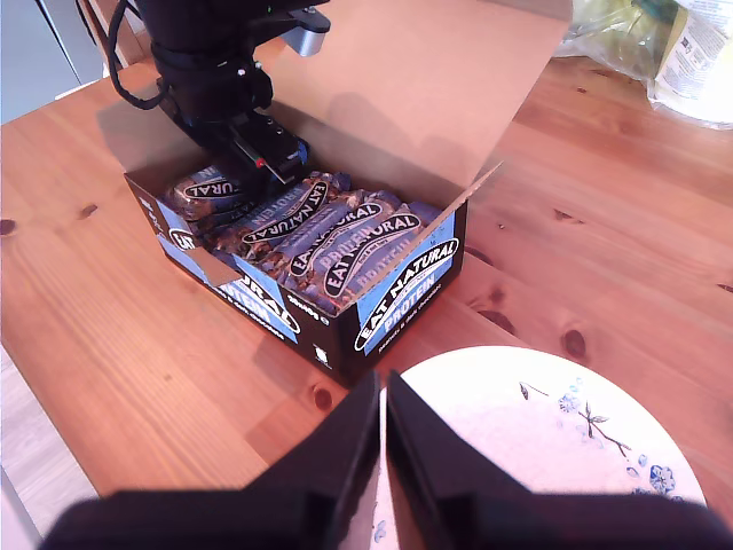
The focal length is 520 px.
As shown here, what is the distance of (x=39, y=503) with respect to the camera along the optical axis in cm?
33.0

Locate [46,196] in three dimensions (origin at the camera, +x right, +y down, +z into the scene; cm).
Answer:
(-34.1, -8.5, 54.2)

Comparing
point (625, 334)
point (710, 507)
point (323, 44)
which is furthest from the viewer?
point (323, 44)

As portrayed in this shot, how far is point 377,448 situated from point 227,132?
312mm

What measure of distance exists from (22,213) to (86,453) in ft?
0.99

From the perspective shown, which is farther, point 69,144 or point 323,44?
point 69,144

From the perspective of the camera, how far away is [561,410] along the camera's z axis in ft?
1.08

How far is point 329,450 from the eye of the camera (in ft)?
0.29

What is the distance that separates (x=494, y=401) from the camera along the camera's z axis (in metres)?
0.34

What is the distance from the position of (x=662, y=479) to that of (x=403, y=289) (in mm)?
184

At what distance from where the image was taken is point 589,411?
0.32m

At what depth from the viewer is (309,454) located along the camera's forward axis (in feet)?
0.29

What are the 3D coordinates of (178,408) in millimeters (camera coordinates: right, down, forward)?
(-138, 92, 366)

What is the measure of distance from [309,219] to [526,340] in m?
0.19

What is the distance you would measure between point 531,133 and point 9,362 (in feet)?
1.73

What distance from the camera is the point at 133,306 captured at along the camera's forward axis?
0.43 meters

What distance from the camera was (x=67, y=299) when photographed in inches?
17.43

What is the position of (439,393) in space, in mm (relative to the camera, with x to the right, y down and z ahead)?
(42, 75, 334)

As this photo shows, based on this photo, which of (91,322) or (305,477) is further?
(91,322)

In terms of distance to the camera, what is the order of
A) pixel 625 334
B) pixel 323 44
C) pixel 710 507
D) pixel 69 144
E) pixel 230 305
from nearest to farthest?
pixel 710 507 < pixel 625 334 < pixel 230 305 < pixel 323 44 < pixel 69 144

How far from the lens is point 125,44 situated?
712mm

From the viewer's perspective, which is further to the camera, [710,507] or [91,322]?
[91,322]

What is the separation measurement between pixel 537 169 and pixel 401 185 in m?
0.18
